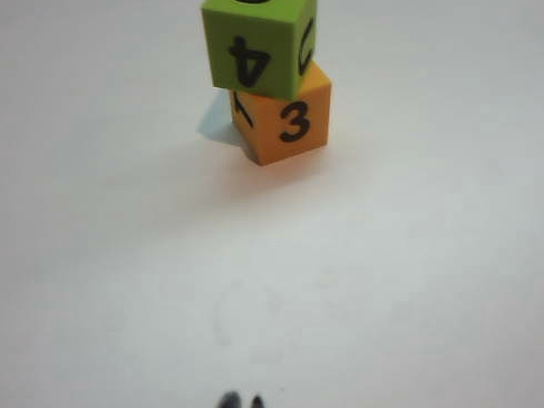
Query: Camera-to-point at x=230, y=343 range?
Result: ~10.0 inches.
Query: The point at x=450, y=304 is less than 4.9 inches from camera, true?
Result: No.
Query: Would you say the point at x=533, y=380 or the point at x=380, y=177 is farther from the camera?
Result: The point at x=380, y=177.
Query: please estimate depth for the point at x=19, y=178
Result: ~13.0 inches.
